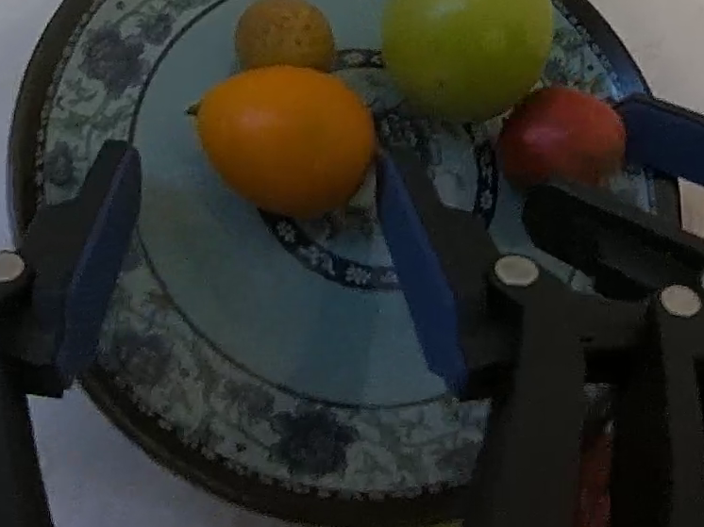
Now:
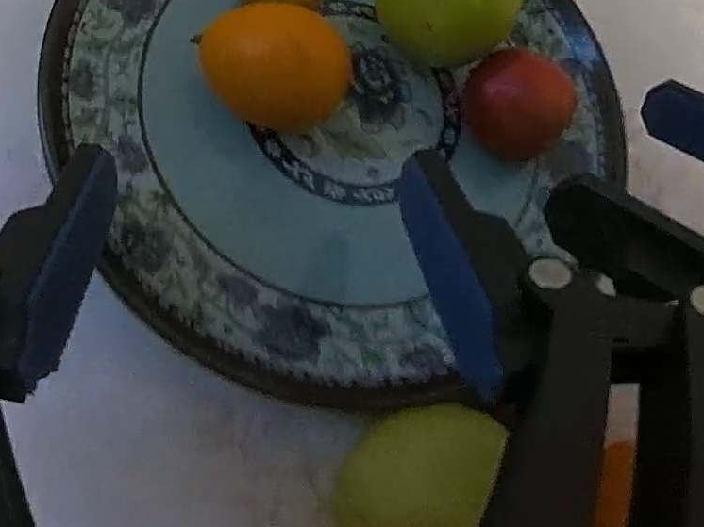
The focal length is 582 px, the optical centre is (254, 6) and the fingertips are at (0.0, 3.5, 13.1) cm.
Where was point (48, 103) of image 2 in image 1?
[20, 195]
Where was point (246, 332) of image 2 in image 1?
[262, 448]
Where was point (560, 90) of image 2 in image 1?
[606, 132]
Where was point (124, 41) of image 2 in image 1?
[107, 116]
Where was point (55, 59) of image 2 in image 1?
[27, 142]
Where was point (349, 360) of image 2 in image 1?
[381, 469]
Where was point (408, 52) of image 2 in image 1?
[429, 107]
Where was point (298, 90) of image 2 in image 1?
[311, 162]
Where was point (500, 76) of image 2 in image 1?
[539, 122]
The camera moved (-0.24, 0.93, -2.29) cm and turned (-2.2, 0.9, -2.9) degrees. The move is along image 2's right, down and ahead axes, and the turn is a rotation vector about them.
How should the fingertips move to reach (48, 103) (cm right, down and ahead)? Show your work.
Same point in image 1: (20, 195)
Lens distortion: too large to triangulate
Depth ~ 13.1 cm
Right of the camera ~ -4.9 cm
Down from the camera ~ 2.3 cm
From the fingertips = (right, down, depth) - fingertips = (-4.9, 2.3, 13.1) - (0.0, 3.5, 13.1) = (-4.9, -1.2, 0.0) cm
Between the fingers? maybe
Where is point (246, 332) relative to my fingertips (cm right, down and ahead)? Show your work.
Same point in image 1: (262, 448)
Lens distortion: too large to triangulate
Depth ~ 11.4 cm
Right of the camera ~ -0.2 cm
Down from the camera ~ 7.2 cm
From the fingertips = (right, down, depth) - fingertips = (-0.2, 7.2, 11.4) - (0.0, 3.5, 13.1) = (-0.2, 3.7, -1.7) cm
Between the fingers? no
